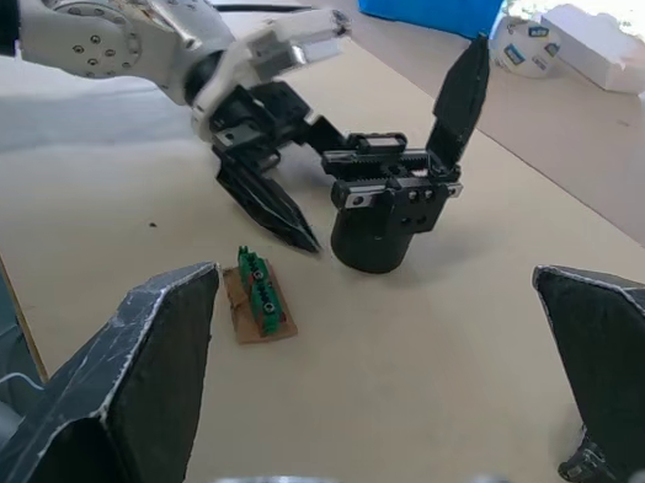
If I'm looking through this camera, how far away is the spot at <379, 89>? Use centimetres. 46.5cm
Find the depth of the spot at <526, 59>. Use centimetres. 57.4cm
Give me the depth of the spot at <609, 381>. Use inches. 3.0in
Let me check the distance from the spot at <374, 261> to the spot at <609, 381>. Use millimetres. 206mm
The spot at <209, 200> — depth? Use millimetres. 304mm
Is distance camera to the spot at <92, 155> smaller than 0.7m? Yes
